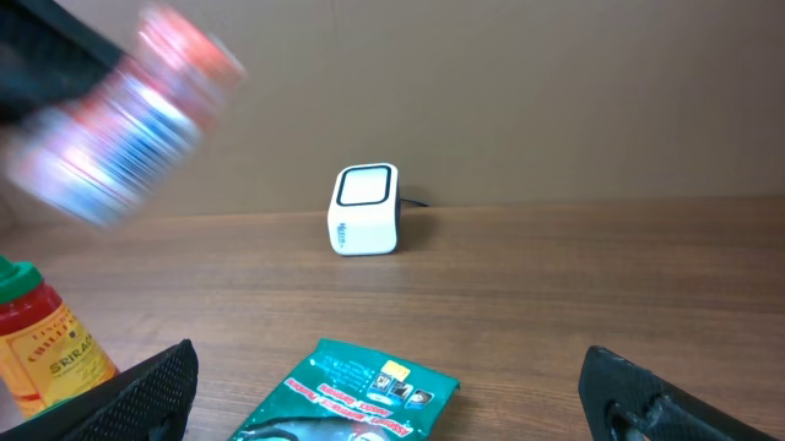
**Question:** After a quarter turn counterclockwise, is the green pouch above or below the bottle at [55, 363]?
**Answer:** above

**Question:** Would a robot that believes the green pouch is further right than the bottle at [55, 363] in this view be mistaken?
**Answer:** no

